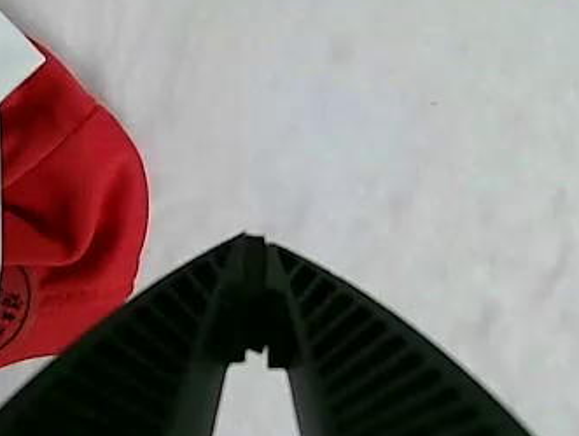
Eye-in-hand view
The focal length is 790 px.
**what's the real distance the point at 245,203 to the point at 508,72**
Approx. 7.8 centimetres.

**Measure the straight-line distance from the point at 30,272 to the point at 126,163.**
Approx. 3.8 centimetres.

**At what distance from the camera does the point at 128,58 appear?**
Approx. 20.1 centimetres.

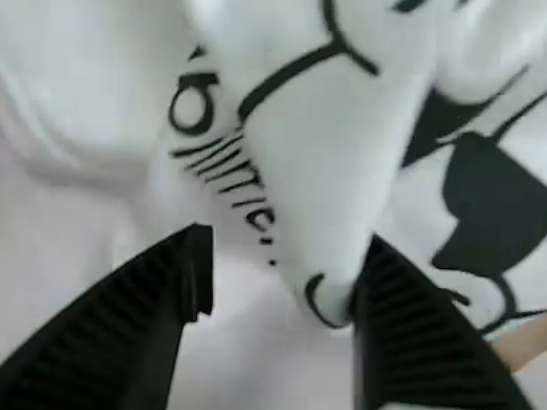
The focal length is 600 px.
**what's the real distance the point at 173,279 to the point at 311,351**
Approx. 10.9 centimetres.

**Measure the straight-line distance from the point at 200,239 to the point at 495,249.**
Approx. 9.4 centimetres.

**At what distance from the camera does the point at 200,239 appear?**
Approx. 12.8 centimetres.

